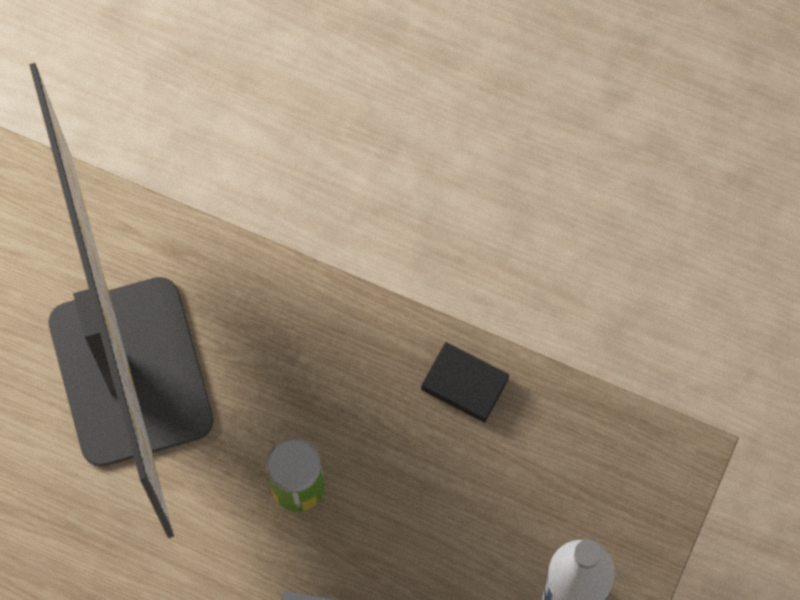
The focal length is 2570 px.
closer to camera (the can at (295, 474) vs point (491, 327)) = can at (295, 474)
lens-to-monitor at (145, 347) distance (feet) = 10.6
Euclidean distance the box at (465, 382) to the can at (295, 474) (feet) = 0.9
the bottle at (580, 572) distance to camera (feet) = 9.5
